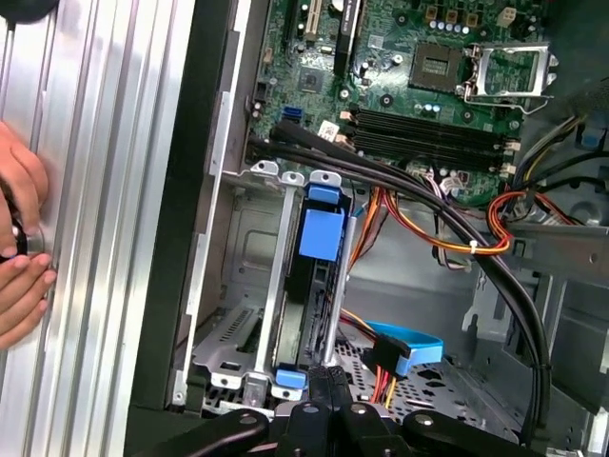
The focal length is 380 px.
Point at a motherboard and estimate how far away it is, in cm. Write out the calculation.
Position in the image: (368, 73)
Edge pixels: (262, 55), (511, 104)
Size in pixels = √((511 − 262)² + (104 − 55)²) = 254 px
Physical size ≈ 22.9 cm
Distance from the camera = focal length × physical size ÷ size in pixels = 380 × 22.9 ÷ 254 = 34.3 cm
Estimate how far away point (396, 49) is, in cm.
34.0
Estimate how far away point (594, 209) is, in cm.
34.8
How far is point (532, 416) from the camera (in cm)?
22.3
